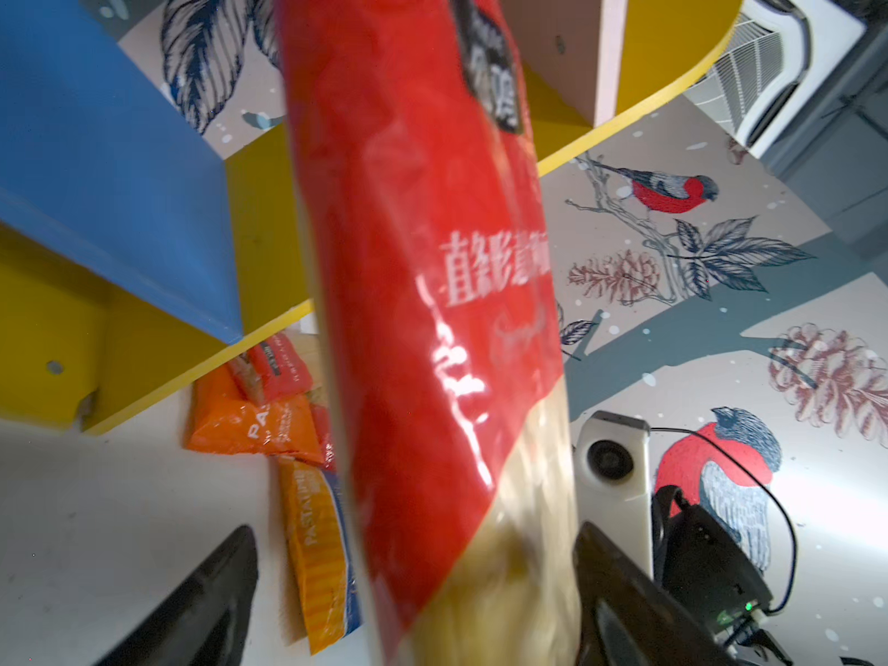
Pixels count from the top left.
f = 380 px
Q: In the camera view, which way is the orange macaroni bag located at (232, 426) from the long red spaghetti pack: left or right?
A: left
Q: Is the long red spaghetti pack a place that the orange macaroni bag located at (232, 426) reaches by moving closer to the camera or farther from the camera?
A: closer
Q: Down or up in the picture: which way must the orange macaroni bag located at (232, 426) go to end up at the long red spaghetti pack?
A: up
